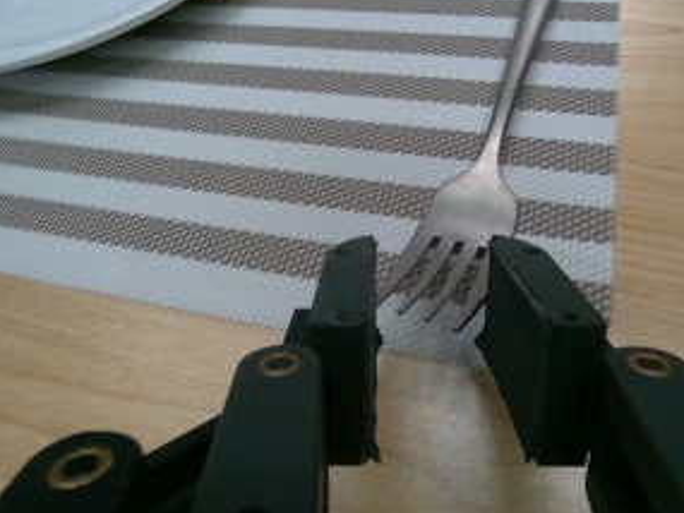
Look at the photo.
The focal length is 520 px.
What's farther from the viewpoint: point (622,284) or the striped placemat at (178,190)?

striped placemat at (178,190)

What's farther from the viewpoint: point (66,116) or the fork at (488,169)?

point (66,116)

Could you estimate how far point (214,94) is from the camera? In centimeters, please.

18.1

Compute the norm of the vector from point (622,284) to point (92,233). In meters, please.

0.144

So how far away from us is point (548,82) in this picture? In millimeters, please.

156

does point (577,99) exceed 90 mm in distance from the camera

yes

